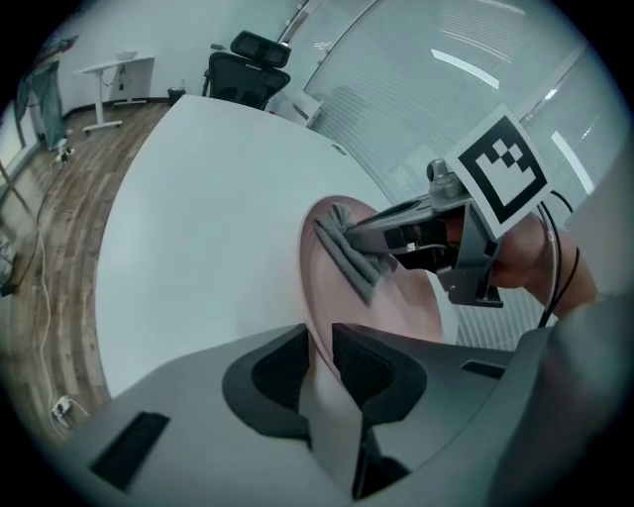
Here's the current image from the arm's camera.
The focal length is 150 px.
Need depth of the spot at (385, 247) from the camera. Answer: 13.7 centimetres.
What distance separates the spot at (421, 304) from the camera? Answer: 17.1 centimetres.
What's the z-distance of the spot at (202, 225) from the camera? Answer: 10.5 centimetres.
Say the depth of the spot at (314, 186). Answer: 23.8 centimetres.
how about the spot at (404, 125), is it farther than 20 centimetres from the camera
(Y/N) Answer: Y.
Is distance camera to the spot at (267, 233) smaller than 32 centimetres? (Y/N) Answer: Y.
